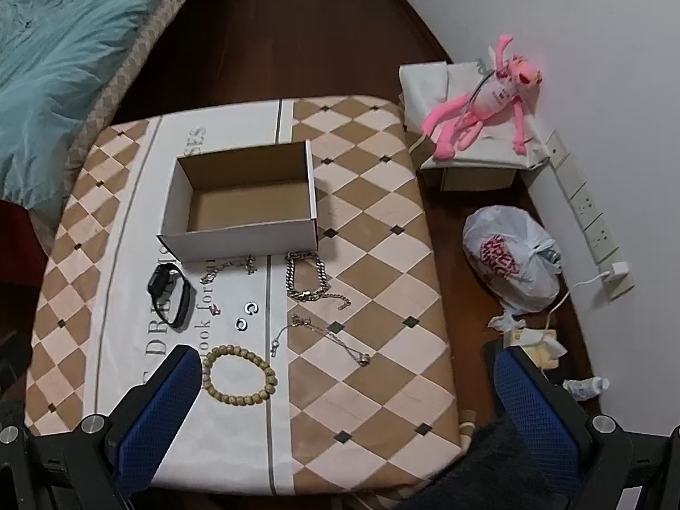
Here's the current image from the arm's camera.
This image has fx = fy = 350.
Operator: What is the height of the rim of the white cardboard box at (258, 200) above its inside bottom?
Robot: 7 cm
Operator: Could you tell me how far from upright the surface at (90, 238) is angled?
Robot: 90 degrees
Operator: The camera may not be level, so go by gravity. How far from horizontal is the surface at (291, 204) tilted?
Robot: 2 degrees
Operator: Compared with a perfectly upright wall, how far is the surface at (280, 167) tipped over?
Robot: 2 degrees
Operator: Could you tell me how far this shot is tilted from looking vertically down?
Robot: 27 degrees
